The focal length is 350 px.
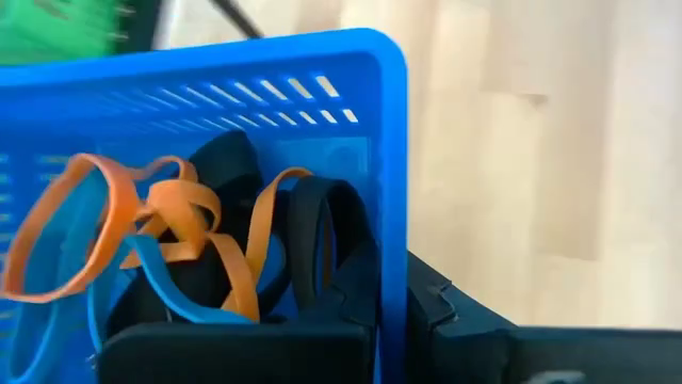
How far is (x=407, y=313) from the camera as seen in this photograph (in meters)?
0.07

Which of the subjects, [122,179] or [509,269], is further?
[509,269]

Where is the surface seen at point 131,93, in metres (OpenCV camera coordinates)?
(-0.060, -0.029, 0.096)

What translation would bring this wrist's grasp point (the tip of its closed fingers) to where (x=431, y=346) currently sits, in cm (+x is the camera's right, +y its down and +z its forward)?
(0.5, 0.7, -4.9)

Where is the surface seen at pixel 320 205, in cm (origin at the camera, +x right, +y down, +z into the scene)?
(-0.8, 0.3, 11.2)

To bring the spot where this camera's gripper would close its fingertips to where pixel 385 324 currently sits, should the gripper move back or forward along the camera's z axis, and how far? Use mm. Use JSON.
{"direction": "back", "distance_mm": 40}

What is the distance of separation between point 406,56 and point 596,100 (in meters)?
0.16

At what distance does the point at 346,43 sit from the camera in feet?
0.23

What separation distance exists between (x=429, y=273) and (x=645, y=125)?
290 mm

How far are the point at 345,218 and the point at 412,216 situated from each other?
7.29 inches

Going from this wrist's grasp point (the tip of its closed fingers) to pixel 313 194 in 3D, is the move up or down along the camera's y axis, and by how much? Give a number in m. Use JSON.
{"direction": "up", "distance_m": 0.019}

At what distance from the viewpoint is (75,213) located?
13.3 centimetres

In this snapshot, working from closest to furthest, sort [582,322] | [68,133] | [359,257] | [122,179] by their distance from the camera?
[359,257] → [122,179] → [68,133] → [582,322]

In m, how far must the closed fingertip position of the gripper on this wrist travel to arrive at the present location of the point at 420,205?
0.19

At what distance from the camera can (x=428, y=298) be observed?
2.67 inches

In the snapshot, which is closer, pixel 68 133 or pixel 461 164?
pixel 68 133

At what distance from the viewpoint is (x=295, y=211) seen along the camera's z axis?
0.11m

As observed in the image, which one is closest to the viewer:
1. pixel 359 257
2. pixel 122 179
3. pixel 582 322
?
pixel 359 257

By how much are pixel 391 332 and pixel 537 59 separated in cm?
30.4

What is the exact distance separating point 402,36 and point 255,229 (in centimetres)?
27.3

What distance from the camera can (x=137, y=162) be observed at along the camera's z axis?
156 millimetres

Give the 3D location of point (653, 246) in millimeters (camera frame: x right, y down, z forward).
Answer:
(228, 38, 251)

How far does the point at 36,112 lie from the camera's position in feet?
0.38

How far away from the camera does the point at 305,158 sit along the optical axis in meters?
0.14

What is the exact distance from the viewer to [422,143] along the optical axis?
30.2 centimetres

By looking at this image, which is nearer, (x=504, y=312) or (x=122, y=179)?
(x=122, y=179)
